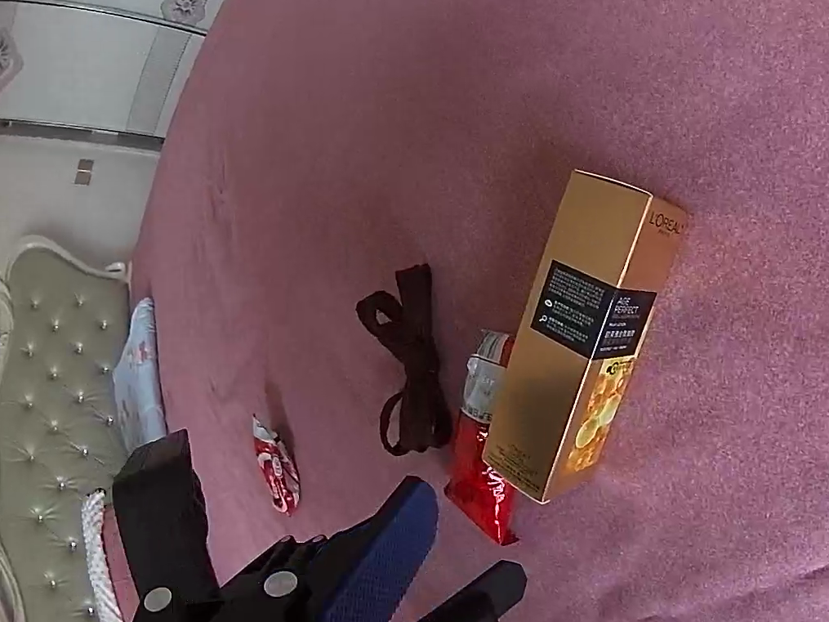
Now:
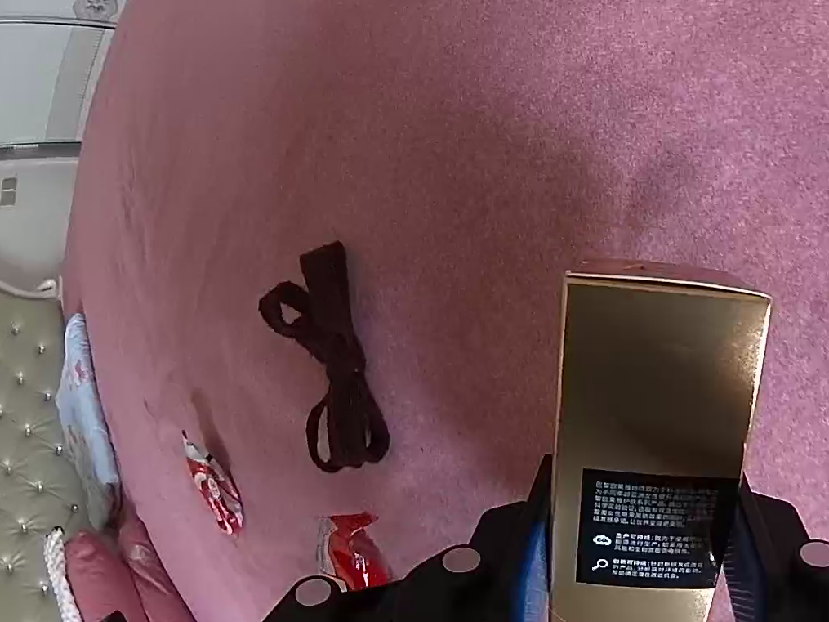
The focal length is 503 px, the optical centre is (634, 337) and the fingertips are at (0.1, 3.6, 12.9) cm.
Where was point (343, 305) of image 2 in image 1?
[427, 314]
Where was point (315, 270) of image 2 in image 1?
[408, 284]
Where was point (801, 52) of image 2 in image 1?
[798, 138]
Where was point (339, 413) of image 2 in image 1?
[411, 405]
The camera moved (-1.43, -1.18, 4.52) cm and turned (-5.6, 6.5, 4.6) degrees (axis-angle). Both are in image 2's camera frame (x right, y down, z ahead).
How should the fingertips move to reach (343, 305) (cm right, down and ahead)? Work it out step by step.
Match in image 1: (427, 314)
Lens distortion: too large to triangulate
Estimated depth ≈ 18.9 cm
Right of the camera ≈ -12.5 cm
Down from the camera ≈ -1.4 cm
From the fingertips = (right, down, depth) − fingertips = (-12.5, -1.4, 18.9) − (0.1, 3.6, 12.9) = (-12.6, -5.0, 6.0) cm
Between the fingers? no
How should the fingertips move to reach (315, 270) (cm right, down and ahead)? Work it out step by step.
Match in image 1: (408, 284)
Lens distortion: too large to triangulate
Estimated depth ≈ 18.2 cm
Right of the camera ≈ -13.6 cm
Down from the camera ≈ -2.8 cm
From the fingertips = (right, down, depth) − fingertips = (-13.6, -2.8, 18.2) − (0.1, 3.6, 12.9) = (-13.7, -6.4, 5.3) cm
Between the fingers? no
